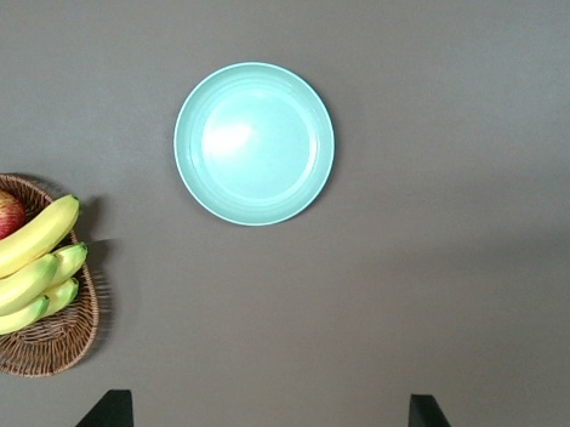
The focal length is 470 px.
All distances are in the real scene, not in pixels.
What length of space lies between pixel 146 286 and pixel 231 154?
0.22 metres

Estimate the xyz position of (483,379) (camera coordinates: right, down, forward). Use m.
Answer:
(0.280, 0.234, 0.637)

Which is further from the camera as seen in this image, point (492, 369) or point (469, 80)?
point (492, 369)

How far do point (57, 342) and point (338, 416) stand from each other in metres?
0.41

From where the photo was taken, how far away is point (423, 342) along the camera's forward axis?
0.64 m

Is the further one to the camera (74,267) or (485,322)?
(485,322)

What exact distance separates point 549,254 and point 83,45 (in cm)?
66.1

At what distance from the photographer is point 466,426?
647 mm

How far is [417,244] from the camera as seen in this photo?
618mm

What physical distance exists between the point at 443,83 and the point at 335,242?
242 millimetres

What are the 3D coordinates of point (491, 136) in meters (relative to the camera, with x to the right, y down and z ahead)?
(0.264, -0.098, 0.596)

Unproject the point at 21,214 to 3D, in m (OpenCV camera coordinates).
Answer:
(-0.328, 0.002, 0.594)

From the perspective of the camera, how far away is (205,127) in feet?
1.98

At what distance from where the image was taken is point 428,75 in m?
0.59

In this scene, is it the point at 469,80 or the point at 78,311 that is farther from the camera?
the point at 78,311

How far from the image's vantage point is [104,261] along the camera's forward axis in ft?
2.11

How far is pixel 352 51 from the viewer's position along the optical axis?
1.941ft

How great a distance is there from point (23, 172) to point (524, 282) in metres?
0.68

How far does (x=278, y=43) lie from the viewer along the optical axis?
23.40 inches

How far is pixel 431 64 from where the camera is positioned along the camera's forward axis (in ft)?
1.93

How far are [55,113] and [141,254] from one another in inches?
8.26
